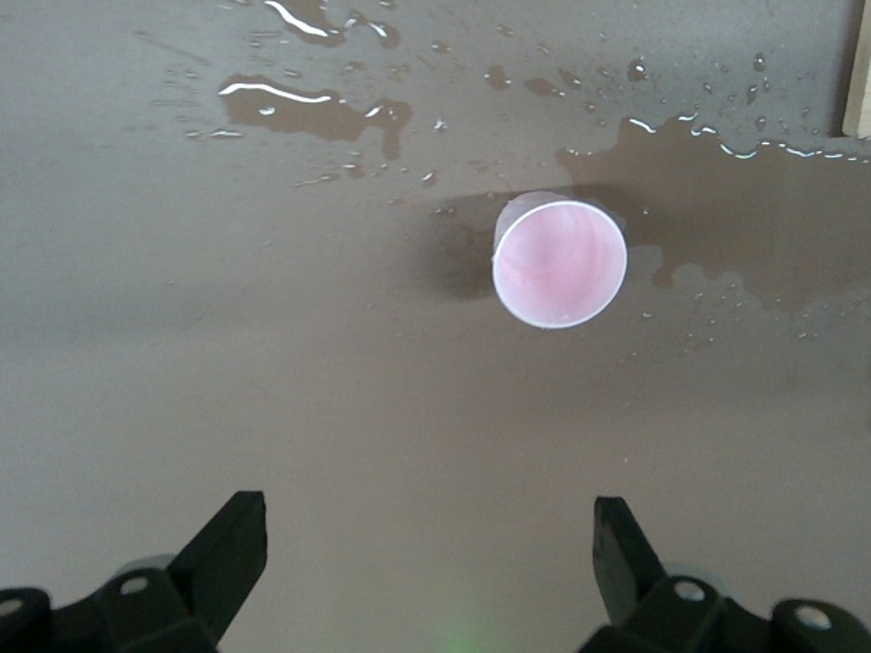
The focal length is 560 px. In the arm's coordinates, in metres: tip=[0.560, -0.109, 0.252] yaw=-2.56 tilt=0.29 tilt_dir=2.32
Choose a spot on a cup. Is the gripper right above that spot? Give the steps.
Cup: pixel (558, 245)
Spot straight below the gripper: (431, 271)
Offset right in the image ≈ 0.090 m
Offset up in the image ≈ 0.019 m
Image right, in the arm's axes = (cos(yaw), sin(yaw)) = (cos(-2.56), sin(-2.56)) = (-0.836, -0.549)
Image up, in the arm's axes = (-sin(yaw), cos(yaw)) = (0.549, -0.836)
Move = offset right · image right + offset up · image up = 0.090 · (-0.836, -0.549) + 0.019 · (0.549, -0.836) = (-0.065, -0.065) m
New position = tip + move = (0.560, -0.109) + (-0.065, -0.065) = (0.495, -0.174) m
Length of the move = √((-0.065)² + (-0.065)²) = 0.092 m
Lined up (within 0.02 m)? 0.092 ≥ 0.02, so no
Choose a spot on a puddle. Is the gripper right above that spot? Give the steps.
Puddle: pixel (799, 222)
Spot straight below the gripper: (431, 271)
Offset right in the image ≈ 0.269 m
Offset up in the image ≈ 0.028 m
Image right, in the arm's axes = (cos(yaw), sin(yaw)) = (cos(-2.56), sin(-2.56)) = (-0.836, -0.549)
Image up, in the arm's axes = (-sin(yaw), cos(yaw)) = (0.549, -0.836)
Move = offset right · image right + offset up · image up = 0.269 · (-0.836, -0.549) + 0.028 · (0.549, -0.836) = (-0.210, -0.171) m
New position = tip + move = (0.560, -0.109) + (-0.210, -0.171) = (0.350, -0.280) m
Length of the move = √((-0.210)² + (-0.171)²) = 0.271 m
Lined up (within 0.02 m)? 0.271 ≥ 0.02, so no
